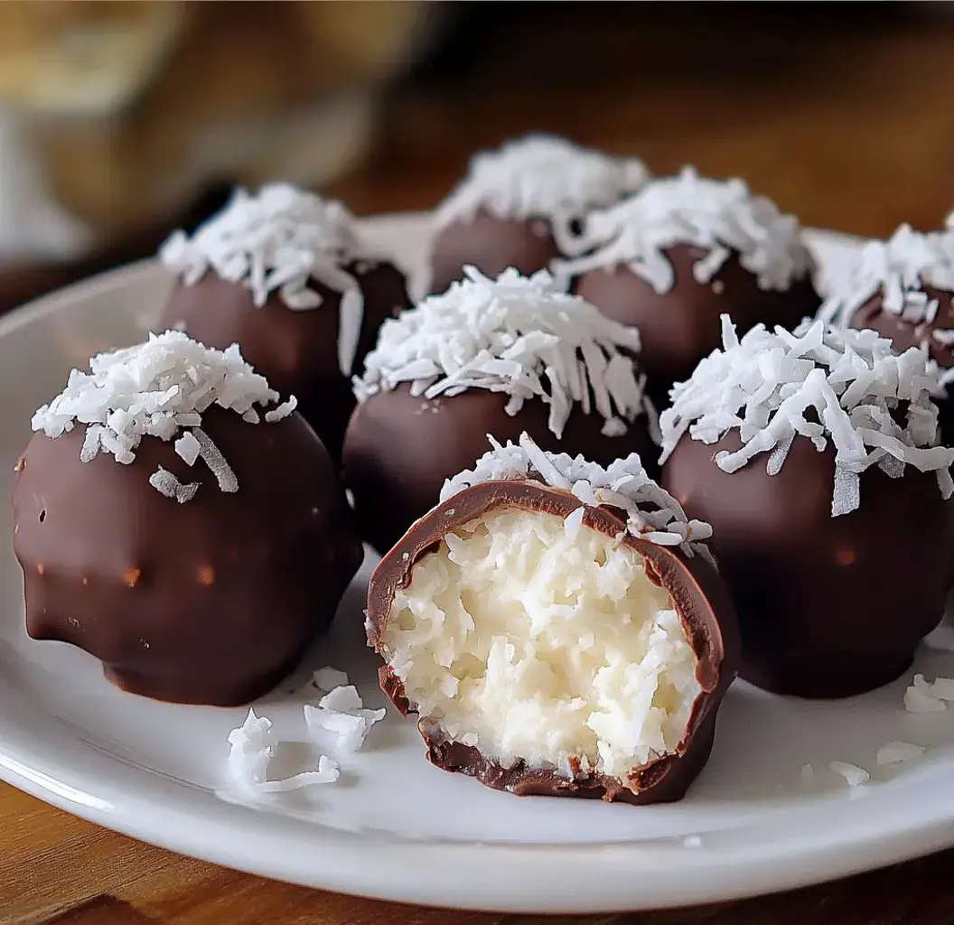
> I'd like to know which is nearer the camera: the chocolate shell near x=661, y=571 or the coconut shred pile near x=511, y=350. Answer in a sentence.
The closer one is the chocolate shell.
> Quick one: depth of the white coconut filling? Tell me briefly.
Around 18.8 cm.
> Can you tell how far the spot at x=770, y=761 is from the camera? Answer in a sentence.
It's roughly 19.3 cm from the lens.
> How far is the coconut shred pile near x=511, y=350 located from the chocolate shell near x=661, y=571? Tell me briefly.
Around 3.8 cm.
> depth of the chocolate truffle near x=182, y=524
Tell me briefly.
Estimated at 19.4 cm.
